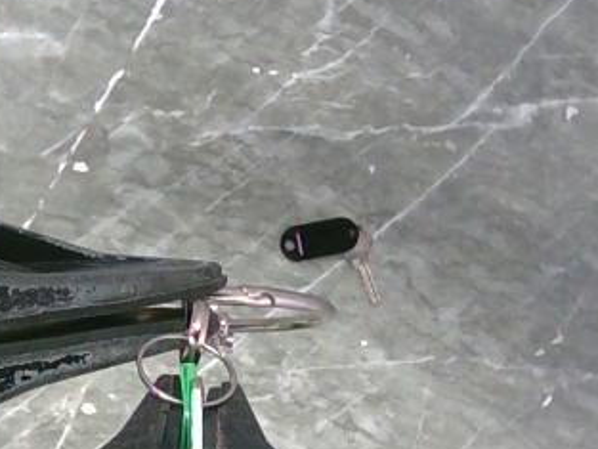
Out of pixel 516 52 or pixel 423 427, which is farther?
pixel 516 52

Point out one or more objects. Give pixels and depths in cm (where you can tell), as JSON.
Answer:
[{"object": "black key", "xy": [321, 241], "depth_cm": 46.5}, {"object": "keyring", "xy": [266, 308]}, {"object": "desk", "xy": [524, 423], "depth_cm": 48.6}]

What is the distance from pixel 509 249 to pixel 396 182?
0.09m

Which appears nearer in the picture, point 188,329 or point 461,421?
point 188,329

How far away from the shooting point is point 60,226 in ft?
1.42

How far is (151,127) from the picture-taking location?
451 mm

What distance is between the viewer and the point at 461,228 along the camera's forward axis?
0.49 metres

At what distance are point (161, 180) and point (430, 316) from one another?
0.615 feet

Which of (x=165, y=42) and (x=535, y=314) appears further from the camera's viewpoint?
(x=535, y=314)

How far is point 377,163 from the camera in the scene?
1.578 ft

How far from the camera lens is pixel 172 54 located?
45.8cm

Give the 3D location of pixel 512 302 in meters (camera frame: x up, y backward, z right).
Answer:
(-0.051, -0.493, 0.136)

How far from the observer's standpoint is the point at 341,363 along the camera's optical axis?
1.517 ft

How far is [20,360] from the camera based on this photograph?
0.432 feet

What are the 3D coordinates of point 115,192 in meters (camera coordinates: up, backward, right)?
(0.019, -0.442, -0.109)

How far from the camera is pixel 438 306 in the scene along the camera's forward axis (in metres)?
0.48

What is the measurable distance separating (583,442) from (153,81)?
358mm

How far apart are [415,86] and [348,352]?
0.17 metres
